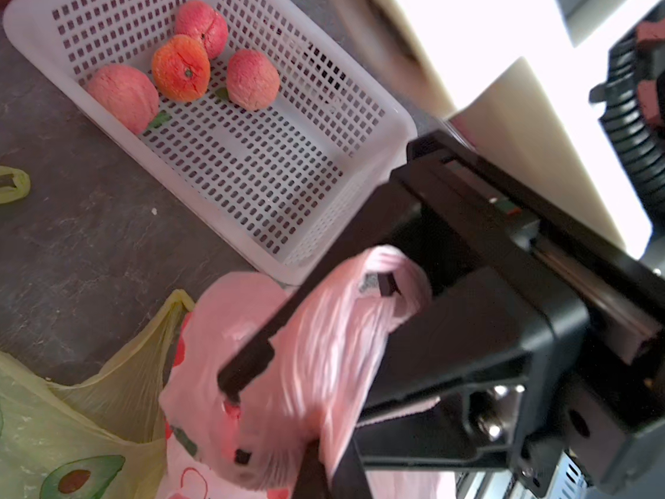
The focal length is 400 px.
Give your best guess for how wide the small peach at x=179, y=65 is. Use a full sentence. The real width of the small peach at x=179, y=65 is roughly 6.1 centimetres.
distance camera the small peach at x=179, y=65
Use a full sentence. Along the camera's viewing axis, the small peach at x=179, y=65 is 43.3 centimetres out.
